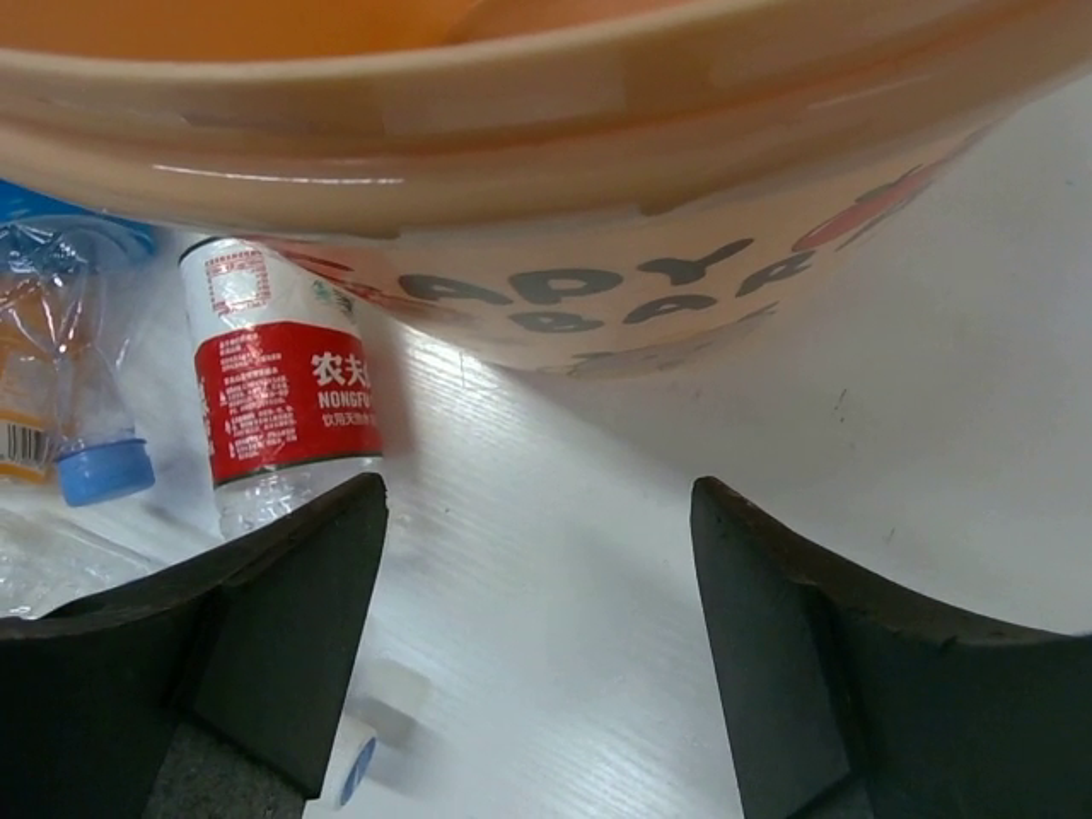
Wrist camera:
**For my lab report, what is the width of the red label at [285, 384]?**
about 60 millimetres

